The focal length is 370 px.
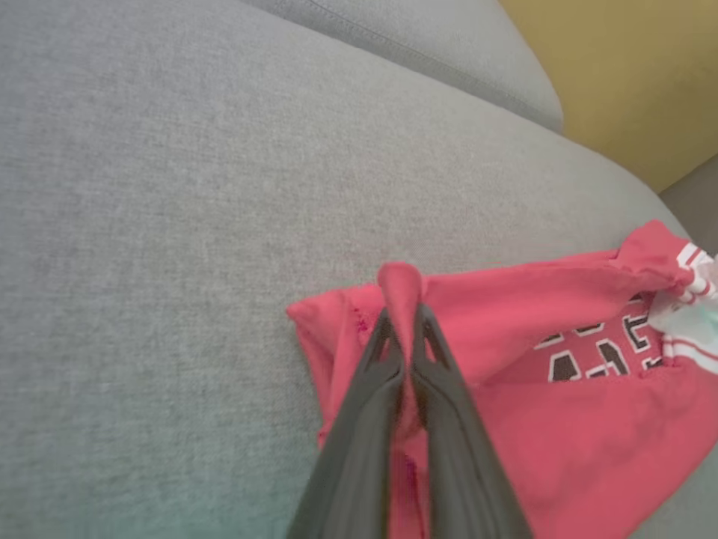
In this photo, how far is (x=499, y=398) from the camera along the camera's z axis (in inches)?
6.40

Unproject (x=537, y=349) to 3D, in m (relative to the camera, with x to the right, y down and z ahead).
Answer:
(0.098, 0.044, 0.188)

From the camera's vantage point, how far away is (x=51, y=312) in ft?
0.380

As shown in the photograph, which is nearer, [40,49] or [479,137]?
[40,49]

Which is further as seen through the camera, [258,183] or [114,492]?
[258,183]

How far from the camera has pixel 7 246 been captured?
121 mm

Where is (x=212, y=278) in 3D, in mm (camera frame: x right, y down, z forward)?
(-53, 4, 140)

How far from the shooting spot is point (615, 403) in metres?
0.182

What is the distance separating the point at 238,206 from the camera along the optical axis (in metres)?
0.162

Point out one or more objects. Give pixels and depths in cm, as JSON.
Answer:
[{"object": "garment", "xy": [584, 418], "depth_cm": 16.9}, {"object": "yellow cushion", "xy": [659, 75], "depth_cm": 55.5}, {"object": "grey sofa cushion", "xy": [114, 188], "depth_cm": 14.5}]

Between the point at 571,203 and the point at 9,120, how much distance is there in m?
0.359

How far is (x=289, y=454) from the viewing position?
0.394 feet

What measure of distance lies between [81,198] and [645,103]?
789 millimetres

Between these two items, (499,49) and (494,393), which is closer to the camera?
(494,393)

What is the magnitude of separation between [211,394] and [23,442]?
0.150ft

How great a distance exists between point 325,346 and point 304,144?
0.117 meters

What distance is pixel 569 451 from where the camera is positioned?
0.155 m

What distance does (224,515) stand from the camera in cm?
10.6
